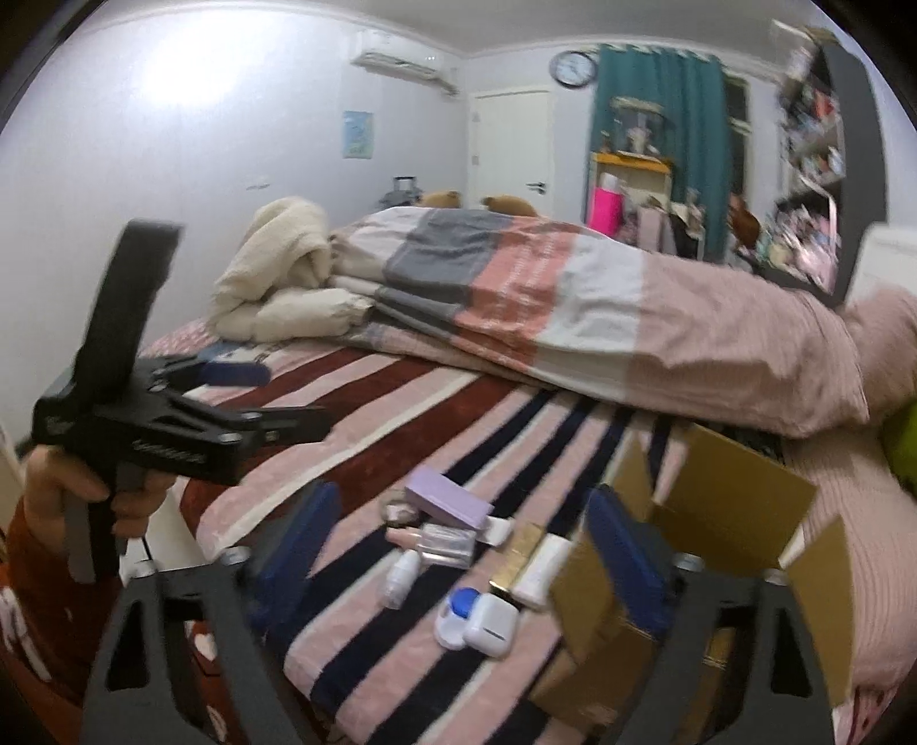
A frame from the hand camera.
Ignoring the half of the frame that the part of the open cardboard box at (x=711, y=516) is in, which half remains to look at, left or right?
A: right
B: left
B
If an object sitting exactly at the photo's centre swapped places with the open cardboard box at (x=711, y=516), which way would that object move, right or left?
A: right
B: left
A
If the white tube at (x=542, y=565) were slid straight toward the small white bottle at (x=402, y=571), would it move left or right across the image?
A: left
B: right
A
